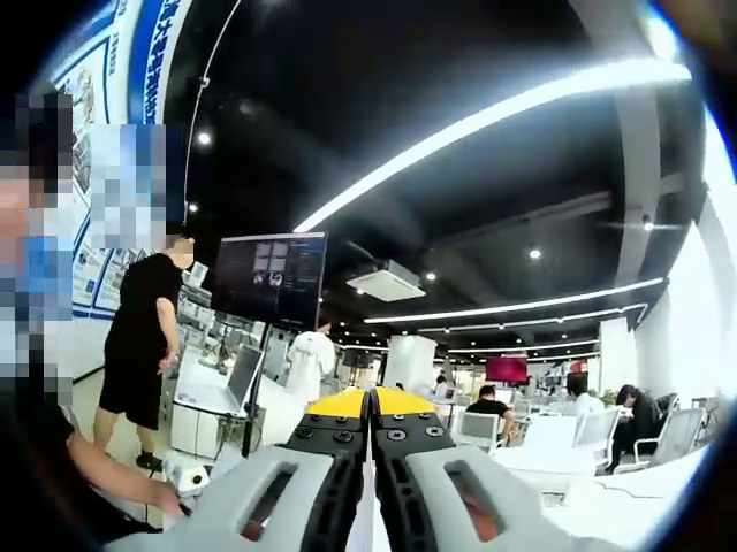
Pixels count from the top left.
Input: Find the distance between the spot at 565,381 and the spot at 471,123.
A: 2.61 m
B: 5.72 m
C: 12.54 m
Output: B
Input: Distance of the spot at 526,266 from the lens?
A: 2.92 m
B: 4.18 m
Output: A
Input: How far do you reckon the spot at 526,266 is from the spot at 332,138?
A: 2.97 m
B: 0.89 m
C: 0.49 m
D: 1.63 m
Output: A
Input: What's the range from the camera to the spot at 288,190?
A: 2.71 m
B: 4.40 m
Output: A
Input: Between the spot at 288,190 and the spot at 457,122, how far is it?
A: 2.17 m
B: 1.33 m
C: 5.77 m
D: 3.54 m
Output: A
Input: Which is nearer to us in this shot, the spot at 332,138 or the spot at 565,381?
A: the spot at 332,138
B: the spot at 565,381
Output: A
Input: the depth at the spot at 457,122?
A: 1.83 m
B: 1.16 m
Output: B
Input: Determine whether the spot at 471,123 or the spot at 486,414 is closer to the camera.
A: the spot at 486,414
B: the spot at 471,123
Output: B
